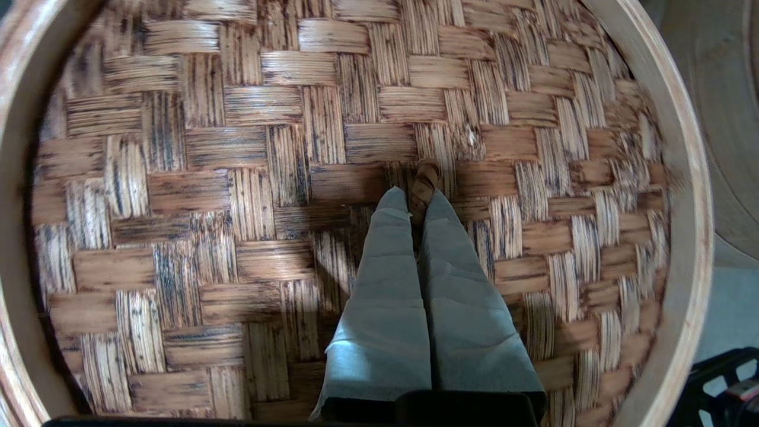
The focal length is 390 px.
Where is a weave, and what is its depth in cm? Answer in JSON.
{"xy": [238, 178], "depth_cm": 13.7}
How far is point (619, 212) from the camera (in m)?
0.165
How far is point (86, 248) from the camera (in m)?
0.130
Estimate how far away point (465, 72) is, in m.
0.156
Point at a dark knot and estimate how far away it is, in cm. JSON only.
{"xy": [424, 179], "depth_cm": 14.1}
